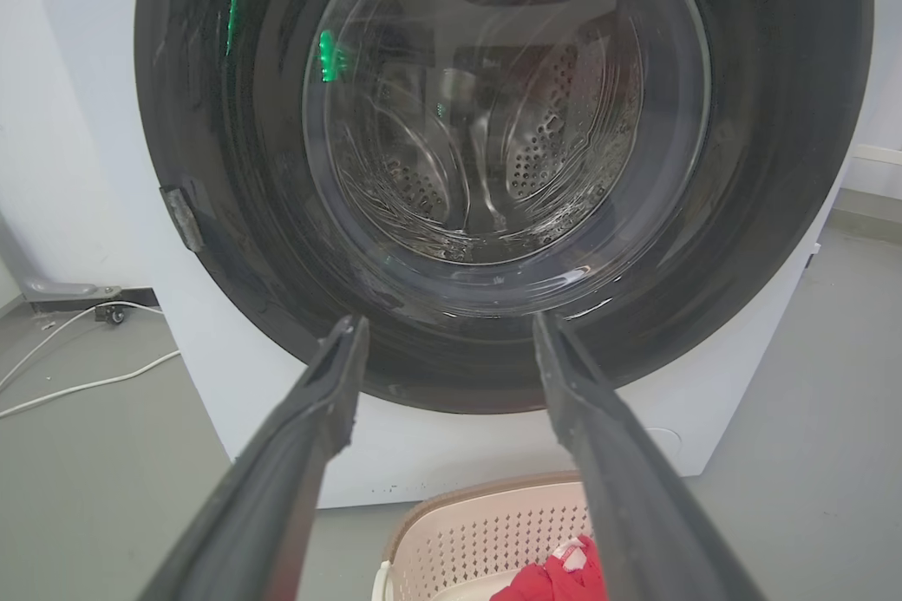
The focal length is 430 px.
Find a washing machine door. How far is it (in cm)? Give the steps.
Pixel: (255, 217)
Edges: (166, 207), (816, 207)
Apparent size = 816 - 166 = 650 px
Real size ~ 48.8 cm
Depth = focal length * real size / apparent size = 430 * 48.8 / 650 = 32.3 cm
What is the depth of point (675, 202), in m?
0.365
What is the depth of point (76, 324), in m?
1.003
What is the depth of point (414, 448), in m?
0.508
